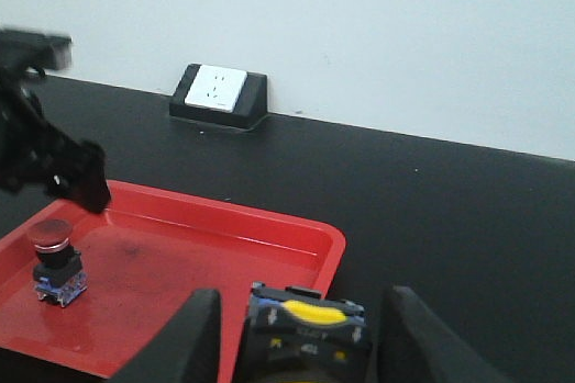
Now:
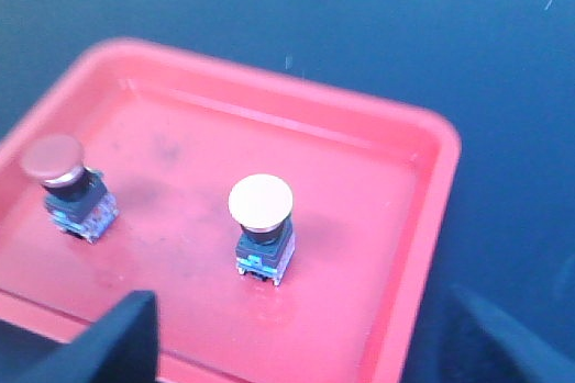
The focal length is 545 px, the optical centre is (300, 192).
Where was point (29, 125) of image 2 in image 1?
[26, 227]
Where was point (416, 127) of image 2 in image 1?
[315, 232]
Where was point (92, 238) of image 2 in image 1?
[64, 304]
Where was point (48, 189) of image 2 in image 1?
[41, 256]
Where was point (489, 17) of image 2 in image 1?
[375, 176]
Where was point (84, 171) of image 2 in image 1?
[69, 245]
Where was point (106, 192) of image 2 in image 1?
[81, 268]
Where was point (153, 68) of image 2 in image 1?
[124, 197]
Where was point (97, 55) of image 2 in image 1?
hidden
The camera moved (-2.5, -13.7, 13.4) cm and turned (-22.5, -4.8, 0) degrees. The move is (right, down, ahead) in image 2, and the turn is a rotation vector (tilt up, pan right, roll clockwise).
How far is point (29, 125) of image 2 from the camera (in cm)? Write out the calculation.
In image 1: (26, 227)
Lens distortion: small
With the camera's turn undone = (26, 227) rotated by (22.5, 4.8, 0) degrees = (69, 9)
Parallax in y = 9 - 125 = -116 px
Pixels from centre = 9 - 192 = -183 px
Depth = (focal length × move down - pixels from centre × move ahead) / parallax = (545 × (-13.7) - (-183) × 13.4) / (-116) = (-7466.5 - (-2452.2)) / (-116) = -5014.3 / (-116) = 43.2 cm
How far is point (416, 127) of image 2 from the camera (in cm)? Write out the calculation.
In image 1: (315, 232)
Lens distortion: small
With the camera's turn undone = (315, 232) rotated by (22.5, 4.8, 0) degrees = (363, 11)
Parallax in y = 11 - 127 = -116 px
Pixels from centre = 11 - 192 = -181 px
Depth = (focal length × move down - pixels from centre × move ahead) / parallax = (545 × (-13.7) - (-181) × 13.4) / (-116) = (-7466.5 - (-2425.4)) / (-116) = -5041.1 / (-116) = 43.5 cm
